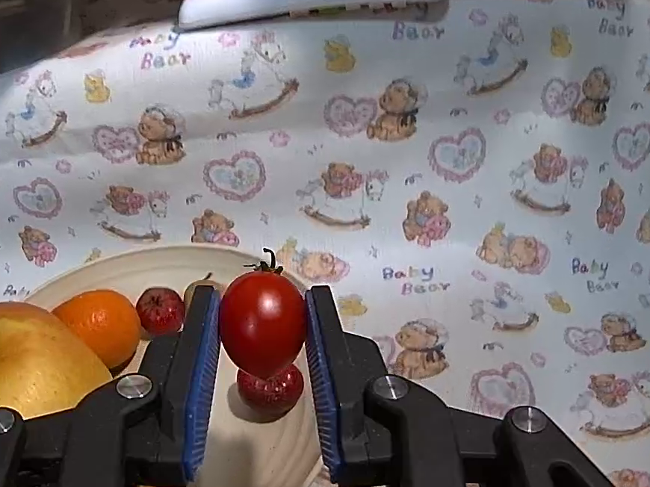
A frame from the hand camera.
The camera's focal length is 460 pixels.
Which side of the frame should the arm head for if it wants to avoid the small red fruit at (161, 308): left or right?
right
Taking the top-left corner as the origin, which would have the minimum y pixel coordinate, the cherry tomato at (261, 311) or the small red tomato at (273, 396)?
the cherry tomato
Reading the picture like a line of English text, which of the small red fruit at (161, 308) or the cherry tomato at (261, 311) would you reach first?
the small red fruit
